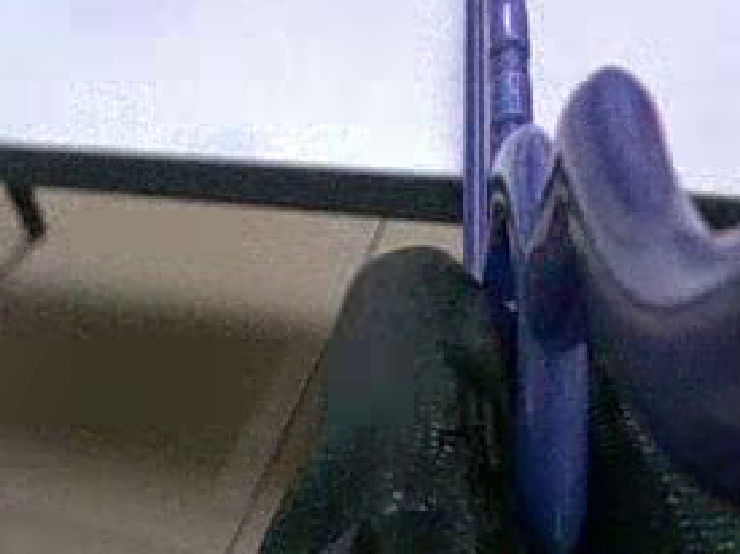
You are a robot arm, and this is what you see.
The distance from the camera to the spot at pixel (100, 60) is 301 mm.
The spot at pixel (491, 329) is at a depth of 77 mm.
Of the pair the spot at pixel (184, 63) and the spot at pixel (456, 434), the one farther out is the spot at pixel (184, 63).
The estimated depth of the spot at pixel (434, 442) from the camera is 66 mm.
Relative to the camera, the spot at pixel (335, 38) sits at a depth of 284 mm.
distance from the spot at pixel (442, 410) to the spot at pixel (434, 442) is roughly 3 mm
